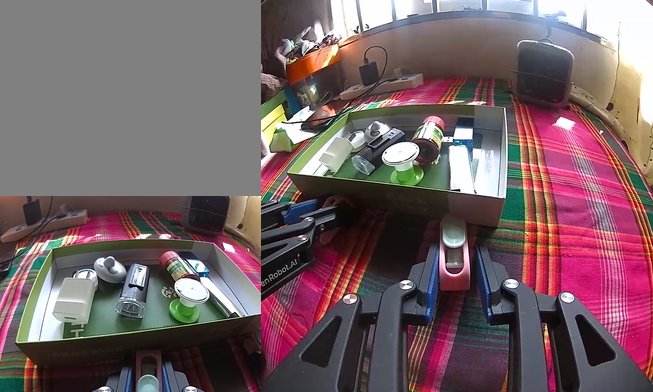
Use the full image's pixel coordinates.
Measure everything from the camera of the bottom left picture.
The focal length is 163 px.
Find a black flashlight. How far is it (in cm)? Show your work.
Pixel: (133, 291)
Edge pixels: (122, 288), (146, 293)
Apparent size = sqrt((146 - 122)**2 + (293 - 288)**2) = 25 px
Real size ~ 2.4 cm
Distance from the camera = focal length * real size / apparent size = 163 * 2.4 / 25 = 15.6 cm
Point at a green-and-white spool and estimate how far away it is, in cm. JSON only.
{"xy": [188, 299], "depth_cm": 13.6}
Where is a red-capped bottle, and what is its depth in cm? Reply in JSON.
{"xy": [176, 266], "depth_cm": 17.5}
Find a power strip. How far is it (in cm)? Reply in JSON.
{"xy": [45, 226], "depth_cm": 30.8}
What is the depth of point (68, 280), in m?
0.145
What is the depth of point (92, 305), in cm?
16.4
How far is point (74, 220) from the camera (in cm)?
32.6
